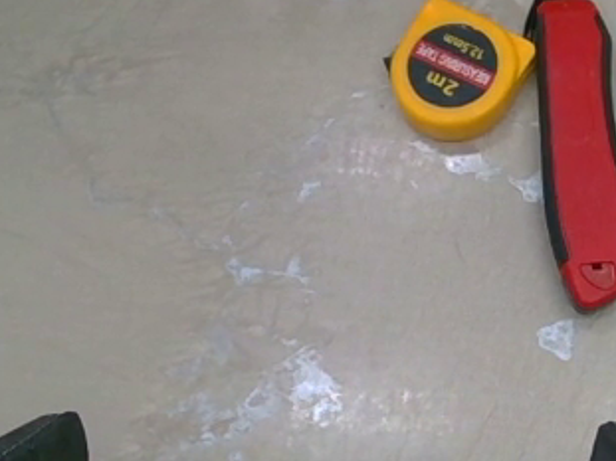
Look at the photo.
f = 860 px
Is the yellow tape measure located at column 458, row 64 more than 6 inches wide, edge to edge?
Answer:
No.
